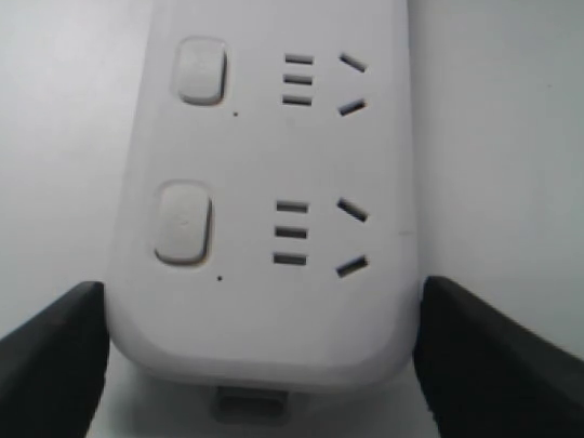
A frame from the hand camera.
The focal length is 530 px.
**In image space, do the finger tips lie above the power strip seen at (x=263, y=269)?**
no

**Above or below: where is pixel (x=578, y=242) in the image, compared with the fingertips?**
above

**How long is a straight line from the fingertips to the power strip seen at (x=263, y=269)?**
approximately 2.2 centimetres

